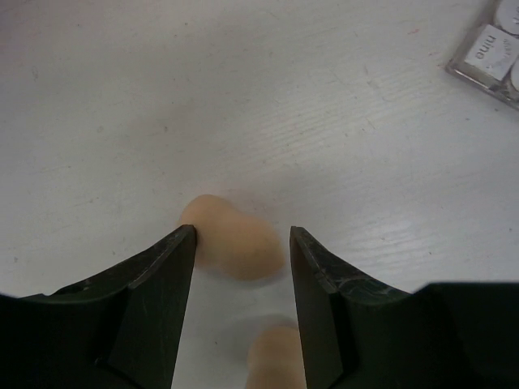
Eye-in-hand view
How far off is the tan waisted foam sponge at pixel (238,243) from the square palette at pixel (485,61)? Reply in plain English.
~5.9 inches
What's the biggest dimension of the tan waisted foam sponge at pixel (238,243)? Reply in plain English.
Probably 2.5 inches.
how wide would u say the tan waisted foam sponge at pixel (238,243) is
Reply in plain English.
The tan waisted foam sponge at pixel (238,243): about 1.3 inches.
